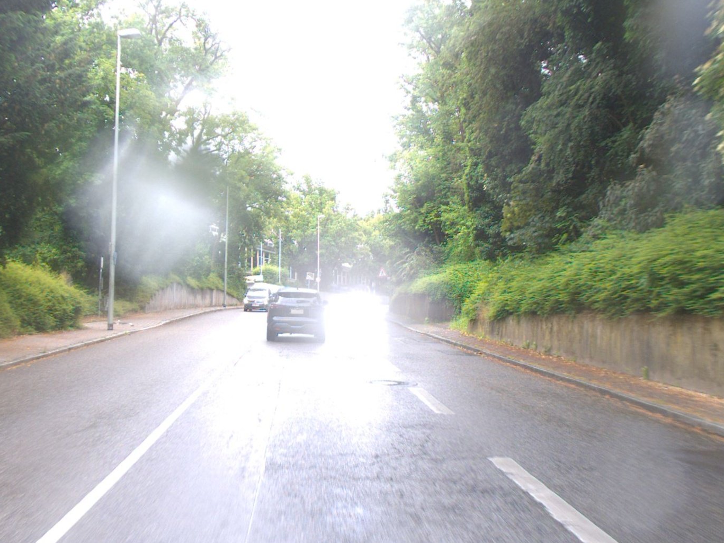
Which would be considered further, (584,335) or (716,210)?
(584,335)

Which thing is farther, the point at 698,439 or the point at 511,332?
the point at 511,332

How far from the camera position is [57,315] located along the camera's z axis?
1075 inches

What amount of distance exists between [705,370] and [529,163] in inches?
484

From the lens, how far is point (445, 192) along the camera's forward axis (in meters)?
48.0

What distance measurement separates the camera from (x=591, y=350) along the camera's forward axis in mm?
18858

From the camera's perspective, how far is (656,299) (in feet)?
50.5

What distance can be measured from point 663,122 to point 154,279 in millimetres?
36194

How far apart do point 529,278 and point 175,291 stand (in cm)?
3458

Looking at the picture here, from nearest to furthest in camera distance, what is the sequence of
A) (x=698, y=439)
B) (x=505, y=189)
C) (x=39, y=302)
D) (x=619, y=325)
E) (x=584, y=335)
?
(x=698, y=439), (x=619, y=325), (x=584, y=335), (x=39, y=302), (x=505, y=189)

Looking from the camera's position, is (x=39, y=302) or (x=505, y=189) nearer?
(x=39, y=302)

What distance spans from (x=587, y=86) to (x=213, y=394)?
1239cm

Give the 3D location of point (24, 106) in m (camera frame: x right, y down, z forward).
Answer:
(-8.29, -3.87, 20.69)

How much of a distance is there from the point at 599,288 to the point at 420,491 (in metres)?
11.9

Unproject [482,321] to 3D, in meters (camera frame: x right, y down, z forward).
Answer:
(4.18, 1.66, 30.09)

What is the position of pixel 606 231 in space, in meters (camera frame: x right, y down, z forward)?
(5.63, -0.88, 20.08)

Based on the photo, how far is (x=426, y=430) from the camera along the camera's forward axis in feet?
32.1

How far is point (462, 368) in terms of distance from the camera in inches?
729

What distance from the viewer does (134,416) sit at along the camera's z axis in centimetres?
1053

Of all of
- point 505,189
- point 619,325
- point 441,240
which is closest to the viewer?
point 619,325

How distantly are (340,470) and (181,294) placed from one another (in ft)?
166

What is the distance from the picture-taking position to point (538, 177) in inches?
979

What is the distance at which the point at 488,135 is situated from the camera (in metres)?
25.6
